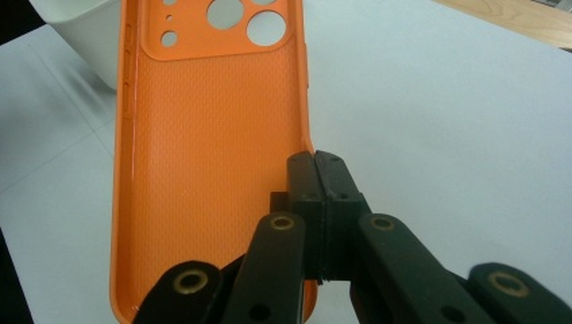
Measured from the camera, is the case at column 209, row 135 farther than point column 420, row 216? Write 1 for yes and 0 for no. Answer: 0
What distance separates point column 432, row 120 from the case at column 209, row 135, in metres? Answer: about 0.210 m
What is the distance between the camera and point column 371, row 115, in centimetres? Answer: about 27.8 cm
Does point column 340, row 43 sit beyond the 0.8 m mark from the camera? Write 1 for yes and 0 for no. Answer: 0
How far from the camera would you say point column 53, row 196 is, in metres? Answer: about 0.270 m
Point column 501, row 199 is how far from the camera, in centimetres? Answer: about 22.3 cm
